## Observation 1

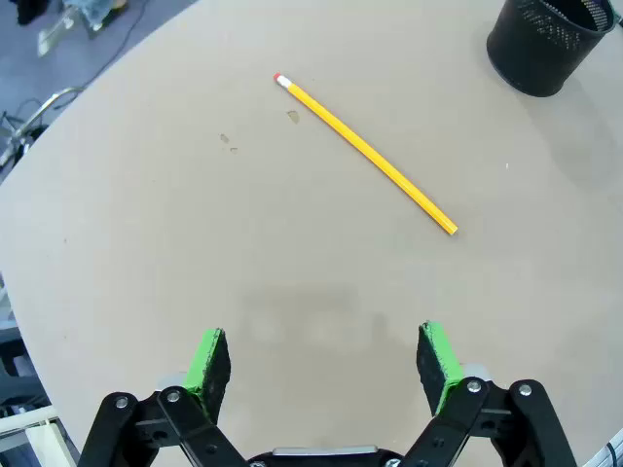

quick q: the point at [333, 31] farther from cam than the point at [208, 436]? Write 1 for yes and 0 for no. 1
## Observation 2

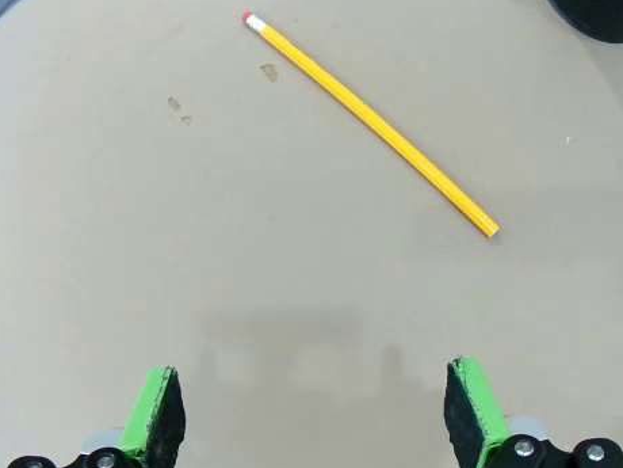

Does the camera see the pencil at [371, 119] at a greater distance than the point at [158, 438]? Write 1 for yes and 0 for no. 1
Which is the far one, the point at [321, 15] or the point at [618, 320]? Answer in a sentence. Of the point at [321, 15] and the point at [618, 320], the more remote from the camera is the point at [321, 15].
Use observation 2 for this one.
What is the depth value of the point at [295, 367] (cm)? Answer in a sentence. The z-distance from the camera to the point at [295, 367] is 23.9 cm.
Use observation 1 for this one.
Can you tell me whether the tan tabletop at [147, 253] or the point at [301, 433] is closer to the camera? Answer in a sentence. Looking at the tan tabletop at [147, 253] and the point at [301, 433], what sits nearer the lens is the point at [301, 433].
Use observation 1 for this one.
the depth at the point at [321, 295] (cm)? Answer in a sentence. The range from the camera to the point at [321, 295] is 24.3 cm.
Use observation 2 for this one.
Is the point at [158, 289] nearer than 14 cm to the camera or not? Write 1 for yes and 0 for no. 0
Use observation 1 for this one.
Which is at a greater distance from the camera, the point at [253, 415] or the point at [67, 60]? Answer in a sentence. Of the point at [253, 415] and the point at [67, 60], the more remote from the camera is the point at [67, 60].
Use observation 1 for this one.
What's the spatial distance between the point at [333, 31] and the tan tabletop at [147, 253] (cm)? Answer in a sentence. A string stretched from the point at [333, 31] to the tan tabletop at [147, 253] would measure 24.5 cm.
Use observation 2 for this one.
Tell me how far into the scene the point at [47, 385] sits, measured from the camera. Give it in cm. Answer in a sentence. From where the picture was taken, the point at [47, 385] is about 25.4 cm away.
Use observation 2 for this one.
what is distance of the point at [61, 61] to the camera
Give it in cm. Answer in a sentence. The camera sees the point at [61, 61] at a depth of 28.4 cm.
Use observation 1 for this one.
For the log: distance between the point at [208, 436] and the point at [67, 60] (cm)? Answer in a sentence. In the real scene, the point at [208, 436] and the point at [67, 60] are separated by 224.2 cm, point to point.
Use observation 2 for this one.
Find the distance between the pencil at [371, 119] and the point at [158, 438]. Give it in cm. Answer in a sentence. The distance separating the pencil at [371, 119] and the point at [158, 438] is roughly 19.0 cm.
